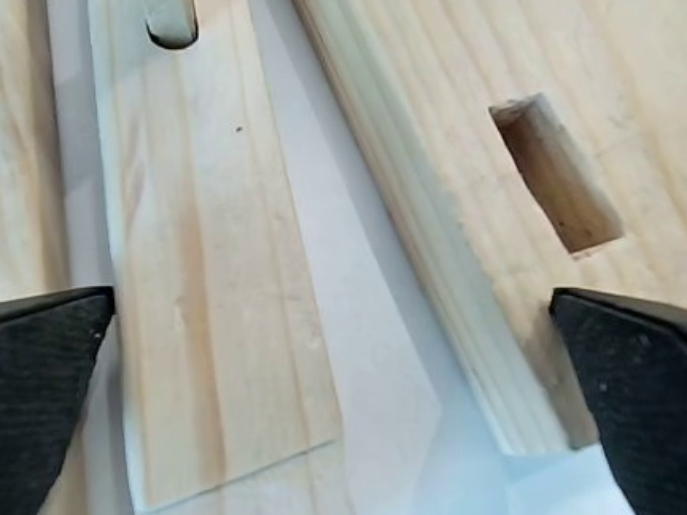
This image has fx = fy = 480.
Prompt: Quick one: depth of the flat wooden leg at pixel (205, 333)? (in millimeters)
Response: 86 millimeters.

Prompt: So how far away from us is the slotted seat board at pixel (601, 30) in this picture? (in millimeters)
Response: 122 millimeters.

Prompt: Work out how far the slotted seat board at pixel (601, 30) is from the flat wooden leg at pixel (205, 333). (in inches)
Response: 5 inches.

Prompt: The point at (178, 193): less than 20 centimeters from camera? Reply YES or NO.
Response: YES.

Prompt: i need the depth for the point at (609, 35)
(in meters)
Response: 0.12 meters.

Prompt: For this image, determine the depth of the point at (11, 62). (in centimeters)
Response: 10 centimeters.

